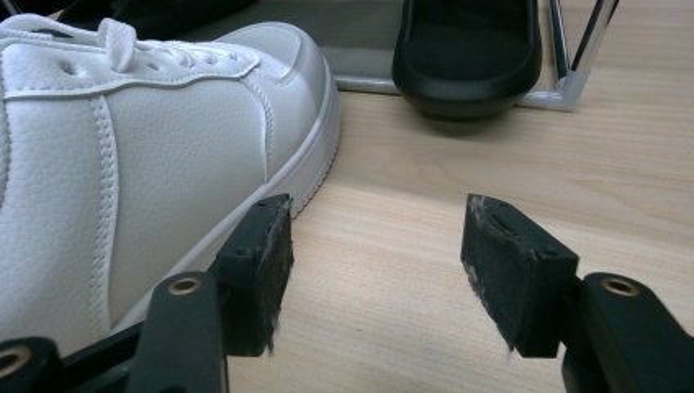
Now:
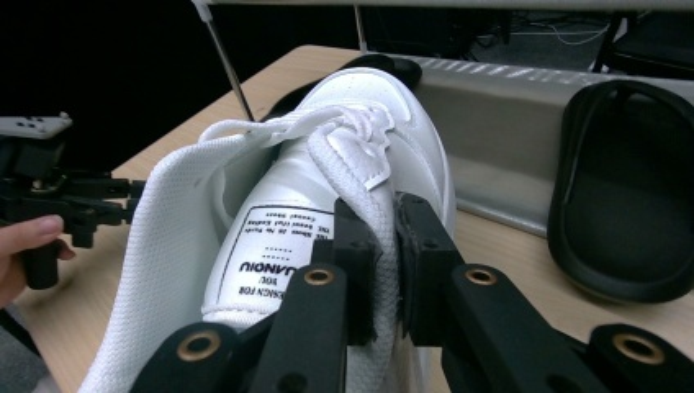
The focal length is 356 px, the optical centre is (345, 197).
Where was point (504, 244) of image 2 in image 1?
[355, 107]
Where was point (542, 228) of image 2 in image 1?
[390, 81]
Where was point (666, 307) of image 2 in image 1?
[516, 124]
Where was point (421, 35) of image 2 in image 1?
hidden
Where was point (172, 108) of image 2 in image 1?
out of view
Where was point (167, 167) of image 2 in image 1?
moved
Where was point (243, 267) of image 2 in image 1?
out of view
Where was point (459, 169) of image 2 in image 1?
hidden
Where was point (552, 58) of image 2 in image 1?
hidden
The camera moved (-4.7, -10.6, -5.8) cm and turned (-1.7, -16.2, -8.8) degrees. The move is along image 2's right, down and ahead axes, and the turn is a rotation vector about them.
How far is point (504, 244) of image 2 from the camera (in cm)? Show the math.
In image 1: (355, 107)
Lens distortion: small
Corrected for the turn = (355, 107) rotated by (1.7, 16.2, 8.8) degrees = (475, 101)
Disparity in y = 101 - 244 = -143 px
Pixels from centre = 101 - 197 = -96 px
Depth = (focal length × move down - pixels from centre × move ahead) / disparity = (356 × (-10.6) - (-96) × (-5.8)) / (-143) = (-3773.6 - 556.8) / (-143) = -4330.4 / (-143) = 30.3 cm
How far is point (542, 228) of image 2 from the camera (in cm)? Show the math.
In image 1: (390, 81)
Lens distortion: small
Corrected for the turn = (390, 81) rotated by (1.7, 16.2, 8.8) degrees = (520, 76)
Disparity in y = 76 - 228 = -152 px
Pixels from centre = 76 - 197 = -121 px
Depth = (focal length × move down - pixels from centre × move ahead) / disparity = (356 × (-10.6) - (-121) × (-5.8)) / (-152) = (-3773.6 - 701.8) / (-152) = -4475.4 / (-152) = 29.4 cm
